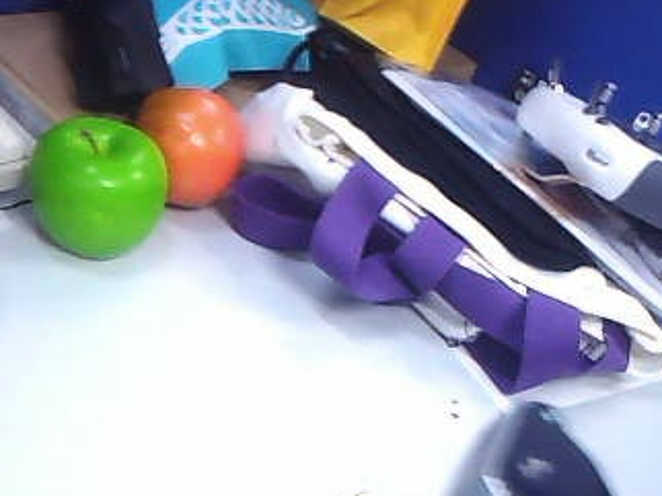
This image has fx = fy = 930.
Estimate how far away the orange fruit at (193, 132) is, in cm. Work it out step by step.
True size ~ 7.3 cm
Edges: (176, 87), (219, 196)
Apparent size = sqrt((219 - 176)**2 + (196 - 87)**2) = 117 px
Distance = focal length * true size / apparent size = 930 * 7.3 / 117 = 58.0 cm
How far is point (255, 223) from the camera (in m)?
0.609
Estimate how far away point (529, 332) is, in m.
0.545
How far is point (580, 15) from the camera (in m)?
0.783
